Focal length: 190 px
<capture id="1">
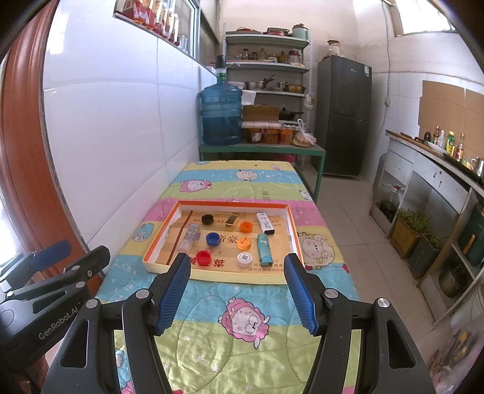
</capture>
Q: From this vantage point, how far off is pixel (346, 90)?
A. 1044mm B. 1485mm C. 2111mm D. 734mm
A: B
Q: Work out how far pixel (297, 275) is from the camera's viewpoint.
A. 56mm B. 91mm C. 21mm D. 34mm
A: B
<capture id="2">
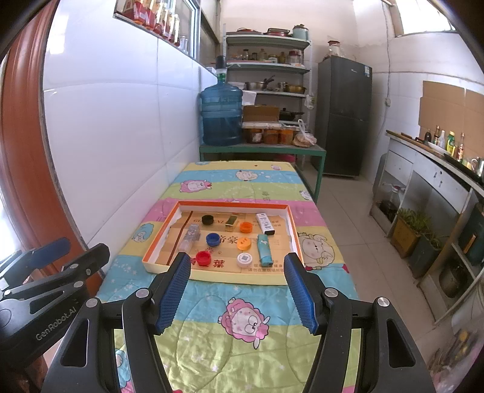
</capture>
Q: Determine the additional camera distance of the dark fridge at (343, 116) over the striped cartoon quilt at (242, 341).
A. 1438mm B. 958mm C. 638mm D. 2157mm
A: A
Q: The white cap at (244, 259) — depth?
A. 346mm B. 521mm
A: A
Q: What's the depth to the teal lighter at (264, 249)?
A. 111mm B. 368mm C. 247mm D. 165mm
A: B
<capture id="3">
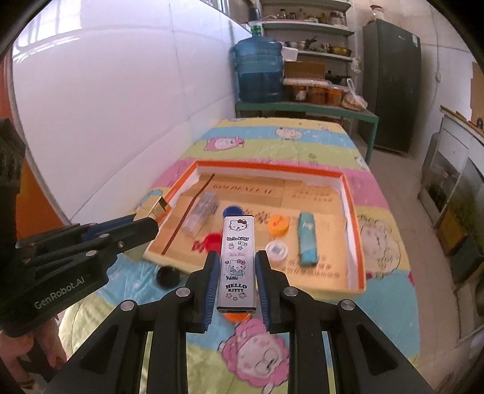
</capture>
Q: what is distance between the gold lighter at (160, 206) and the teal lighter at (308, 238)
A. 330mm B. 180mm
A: B
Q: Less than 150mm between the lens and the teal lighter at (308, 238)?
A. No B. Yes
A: A
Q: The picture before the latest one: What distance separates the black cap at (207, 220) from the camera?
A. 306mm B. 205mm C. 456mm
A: C
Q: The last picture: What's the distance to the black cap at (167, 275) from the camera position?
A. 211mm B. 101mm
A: A
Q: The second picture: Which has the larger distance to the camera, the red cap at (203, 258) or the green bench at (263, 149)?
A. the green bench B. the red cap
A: A
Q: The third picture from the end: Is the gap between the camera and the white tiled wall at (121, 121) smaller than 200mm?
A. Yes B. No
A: B
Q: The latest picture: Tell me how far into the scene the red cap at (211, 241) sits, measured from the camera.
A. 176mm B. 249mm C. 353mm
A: B
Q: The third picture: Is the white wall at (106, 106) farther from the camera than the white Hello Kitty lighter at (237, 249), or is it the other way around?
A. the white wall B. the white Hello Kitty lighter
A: A
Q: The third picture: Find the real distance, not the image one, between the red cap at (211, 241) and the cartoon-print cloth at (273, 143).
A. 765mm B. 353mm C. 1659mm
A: B
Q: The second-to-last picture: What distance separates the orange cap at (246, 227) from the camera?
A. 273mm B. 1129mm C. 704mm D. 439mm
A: D
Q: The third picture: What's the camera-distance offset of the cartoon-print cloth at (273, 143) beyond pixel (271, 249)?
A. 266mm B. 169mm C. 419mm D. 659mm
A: A
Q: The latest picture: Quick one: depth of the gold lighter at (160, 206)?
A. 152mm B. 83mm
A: A
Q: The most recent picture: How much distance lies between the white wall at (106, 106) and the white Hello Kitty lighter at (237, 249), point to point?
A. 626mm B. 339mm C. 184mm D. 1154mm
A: B
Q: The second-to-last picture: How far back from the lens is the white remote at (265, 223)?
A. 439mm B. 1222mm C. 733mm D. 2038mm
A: A
